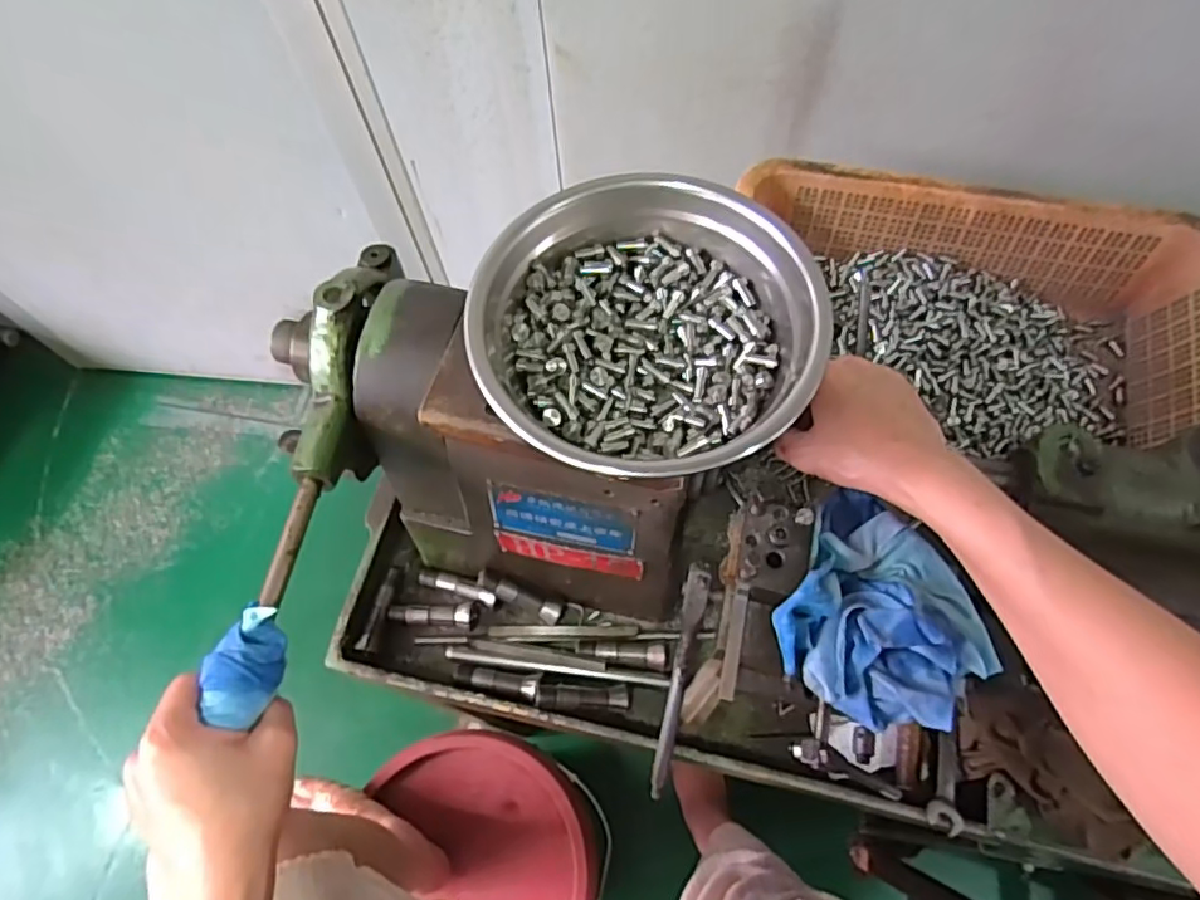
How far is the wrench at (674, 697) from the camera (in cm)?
50.7
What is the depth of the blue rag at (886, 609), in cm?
37.9
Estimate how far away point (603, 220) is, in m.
0.338
